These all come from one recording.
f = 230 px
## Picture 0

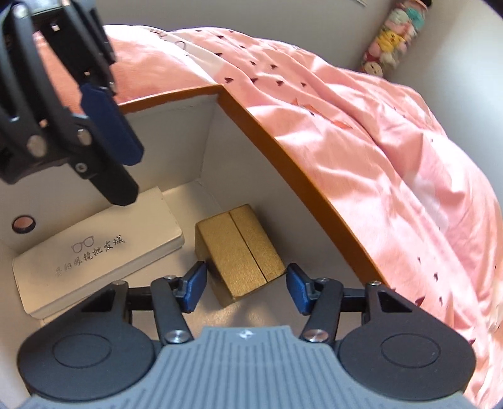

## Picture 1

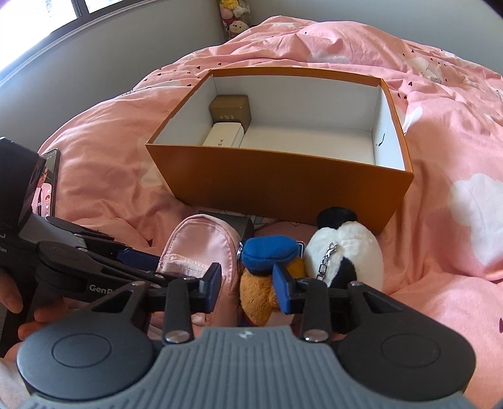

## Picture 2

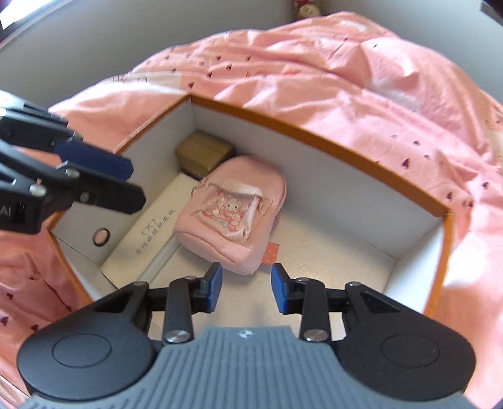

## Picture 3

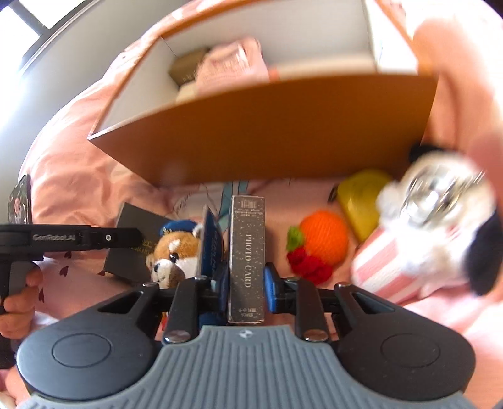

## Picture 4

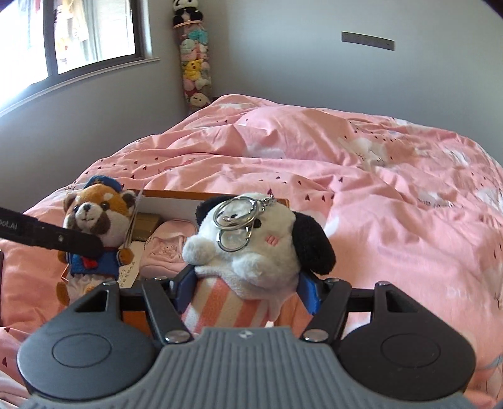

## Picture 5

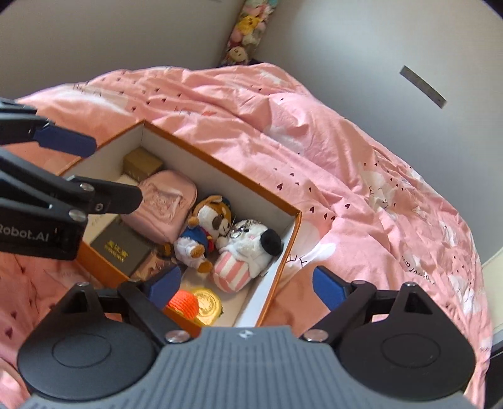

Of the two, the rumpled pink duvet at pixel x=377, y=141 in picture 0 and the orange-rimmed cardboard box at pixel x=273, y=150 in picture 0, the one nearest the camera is the orange-rimmed cardboard box.
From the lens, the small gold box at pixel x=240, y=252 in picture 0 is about 14.1 cm away.
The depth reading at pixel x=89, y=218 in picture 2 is 20.1 cm.
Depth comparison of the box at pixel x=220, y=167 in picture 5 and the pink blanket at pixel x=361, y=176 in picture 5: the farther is the pink blanket.
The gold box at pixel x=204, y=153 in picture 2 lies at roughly 26.3 cm from the camera.
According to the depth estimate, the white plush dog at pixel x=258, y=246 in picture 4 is 12.2 cm from the camera.
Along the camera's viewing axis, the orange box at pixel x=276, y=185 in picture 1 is 25.2 cm out.
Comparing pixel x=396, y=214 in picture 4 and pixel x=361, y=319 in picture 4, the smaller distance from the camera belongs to pixel x=361, y=319 in picture 4.
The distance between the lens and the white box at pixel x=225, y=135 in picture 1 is 37.9 cm.
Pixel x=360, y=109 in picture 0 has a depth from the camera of 38.9 cm.
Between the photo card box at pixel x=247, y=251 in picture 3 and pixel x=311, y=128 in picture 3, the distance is 9.0 cm.
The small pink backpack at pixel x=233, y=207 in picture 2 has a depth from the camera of 22.7 cm.
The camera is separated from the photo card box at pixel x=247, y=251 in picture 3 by 13.2 cm.
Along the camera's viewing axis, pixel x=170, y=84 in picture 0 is 21.7 cm out.
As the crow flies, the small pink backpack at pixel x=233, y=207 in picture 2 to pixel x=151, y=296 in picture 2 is 14.9 cm.
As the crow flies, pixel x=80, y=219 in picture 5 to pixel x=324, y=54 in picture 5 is 210.5 cm.
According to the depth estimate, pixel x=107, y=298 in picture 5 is 7.8 cm from the camera.
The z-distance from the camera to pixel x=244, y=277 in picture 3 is 12.5 cm.
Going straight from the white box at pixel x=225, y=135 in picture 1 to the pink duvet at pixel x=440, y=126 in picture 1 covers 36.4 cm.
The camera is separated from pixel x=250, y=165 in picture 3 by 20.9 cm.
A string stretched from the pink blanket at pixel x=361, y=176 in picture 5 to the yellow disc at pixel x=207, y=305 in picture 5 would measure 54.4 cm.
